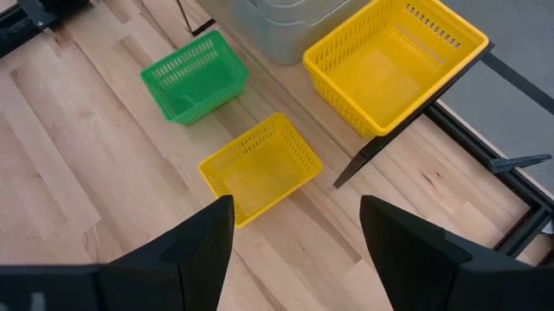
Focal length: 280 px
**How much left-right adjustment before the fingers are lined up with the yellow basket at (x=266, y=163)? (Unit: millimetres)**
left 25 millimeters

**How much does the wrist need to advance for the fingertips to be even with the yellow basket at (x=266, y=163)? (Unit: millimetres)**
340 millimeters

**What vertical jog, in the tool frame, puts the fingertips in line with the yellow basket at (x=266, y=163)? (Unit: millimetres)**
down 118 millimeters

